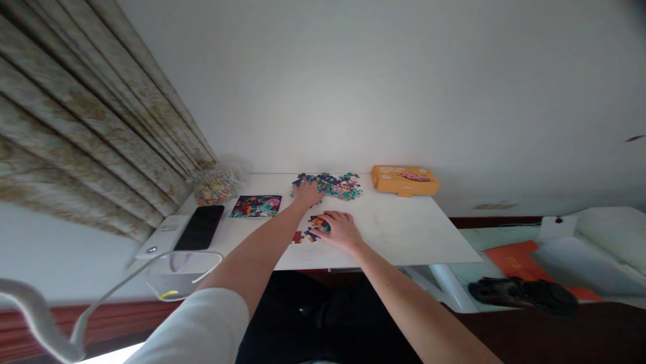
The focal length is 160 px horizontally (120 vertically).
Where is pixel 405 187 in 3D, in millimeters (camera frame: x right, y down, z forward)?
(323, 24, 598)

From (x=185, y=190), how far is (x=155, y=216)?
150mm

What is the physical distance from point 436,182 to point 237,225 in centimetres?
71.8

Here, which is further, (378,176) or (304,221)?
(378,176)

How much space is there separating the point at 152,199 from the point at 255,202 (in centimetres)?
25.6

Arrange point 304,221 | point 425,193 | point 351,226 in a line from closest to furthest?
point 351,226 → point 304,221 → point 425,193

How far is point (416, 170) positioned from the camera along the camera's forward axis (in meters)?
0.641

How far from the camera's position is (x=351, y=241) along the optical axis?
15.85 inches

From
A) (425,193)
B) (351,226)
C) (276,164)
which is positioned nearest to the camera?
(351,226)

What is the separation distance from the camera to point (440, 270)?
0.630m

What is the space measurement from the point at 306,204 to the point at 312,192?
7.1 cm

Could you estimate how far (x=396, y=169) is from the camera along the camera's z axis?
641 millimetres

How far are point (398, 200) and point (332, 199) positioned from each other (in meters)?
0.248

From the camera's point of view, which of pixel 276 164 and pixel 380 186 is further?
pixel 276 164

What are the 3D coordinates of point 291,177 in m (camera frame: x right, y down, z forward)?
(-0.123, -0.028, 0.675)

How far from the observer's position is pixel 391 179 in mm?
600

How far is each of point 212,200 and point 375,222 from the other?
0.545m

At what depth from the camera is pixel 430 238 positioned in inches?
18.13

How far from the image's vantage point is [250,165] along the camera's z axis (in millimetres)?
758

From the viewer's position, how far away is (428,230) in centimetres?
48.6

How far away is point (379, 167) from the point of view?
0.654 m

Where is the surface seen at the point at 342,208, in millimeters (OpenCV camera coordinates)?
(79, 118, 550)

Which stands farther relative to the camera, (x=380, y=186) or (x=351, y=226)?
(x=380, y=186)
